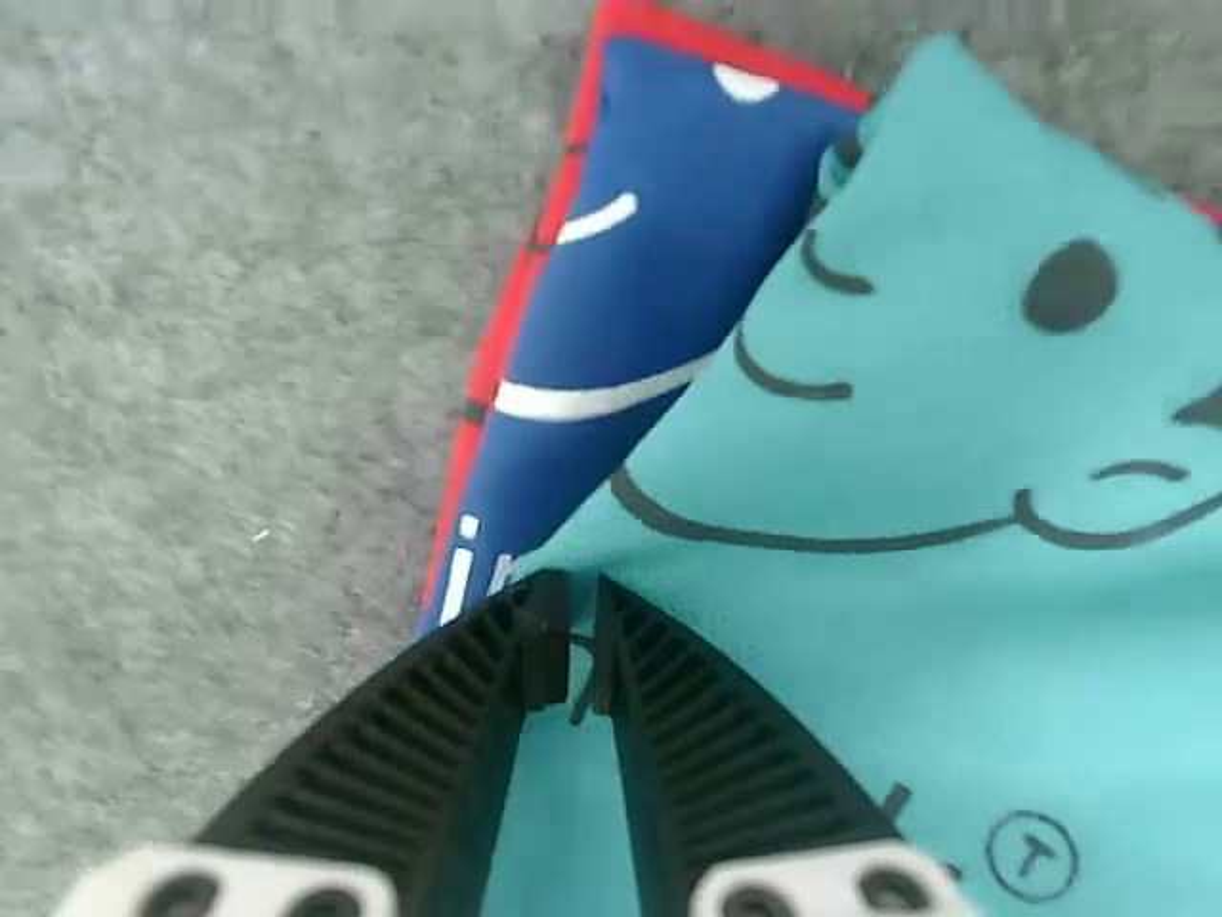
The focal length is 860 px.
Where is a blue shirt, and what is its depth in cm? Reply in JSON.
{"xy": [652, 287], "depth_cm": 11.7}
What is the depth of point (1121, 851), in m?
0.135
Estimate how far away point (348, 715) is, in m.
0.096
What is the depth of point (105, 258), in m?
0.141
